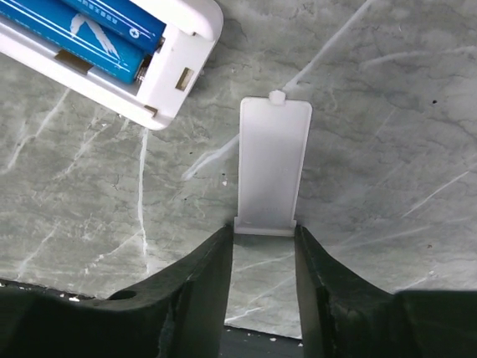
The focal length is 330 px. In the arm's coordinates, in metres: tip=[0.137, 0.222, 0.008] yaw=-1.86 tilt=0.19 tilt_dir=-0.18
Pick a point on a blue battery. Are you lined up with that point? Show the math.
Blue battery: pixel (39, 12)
Where the gripper would land: (262, 232)
Gap right in the picture ≈ -0.048 m
Gap up in the picture ≈ 0.093 m
Picture right, in the arm's axes = (cos(yaw), sin(yaw)) = (cos(-1.86), sin(-1.86)) = (-0.285, -0.958)
Picture up, in the arm's axes = (-sin(yaw), cos(yaw)) = (0.958, -0.285)
Move = gap right × picture right + gap up × picture up = -0.048 × (-0.285, -0.958) + 0.093 × (0.958, -0.285) = (0.103, 0.019) m
New position = tip + move = (0.137, 0.222) + (0.103, 0.019) = (0.240, 0.241) m
Length of the move = √(0.103² + 0.019²) = 0.105 m
Lined up (within 0.02 m)? 0.105 ≥ 0.02, so no
